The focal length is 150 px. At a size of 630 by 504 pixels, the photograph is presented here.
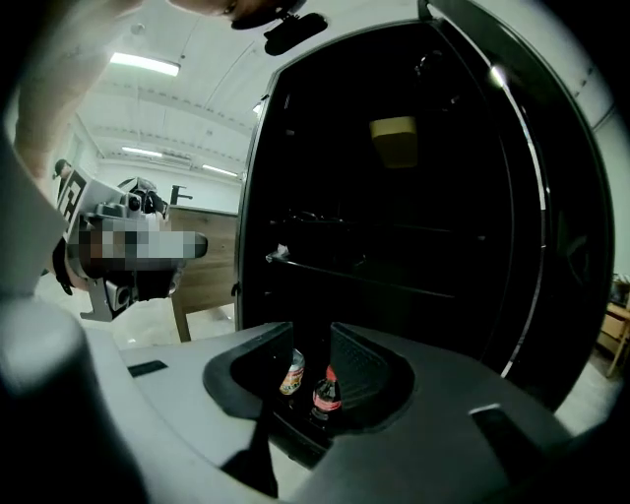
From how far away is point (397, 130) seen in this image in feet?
0.763

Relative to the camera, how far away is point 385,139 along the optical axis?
26.5 cm

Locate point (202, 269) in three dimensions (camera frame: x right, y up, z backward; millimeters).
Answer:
(-610, -115, -709)

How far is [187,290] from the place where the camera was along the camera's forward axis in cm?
63.9

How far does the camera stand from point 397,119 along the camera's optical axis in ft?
0.737

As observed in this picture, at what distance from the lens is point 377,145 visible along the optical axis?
11.59 inches

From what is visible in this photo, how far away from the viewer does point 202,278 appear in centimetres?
70.9

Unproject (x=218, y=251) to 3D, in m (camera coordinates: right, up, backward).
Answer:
(-0.554, -0.018, -0.784)

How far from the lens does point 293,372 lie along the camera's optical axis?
0.279 m

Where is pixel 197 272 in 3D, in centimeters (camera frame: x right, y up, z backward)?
(-62.8, -12.9, -68.7)

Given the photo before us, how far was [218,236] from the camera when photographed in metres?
0.775

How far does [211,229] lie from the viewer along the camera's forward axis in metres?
0.740
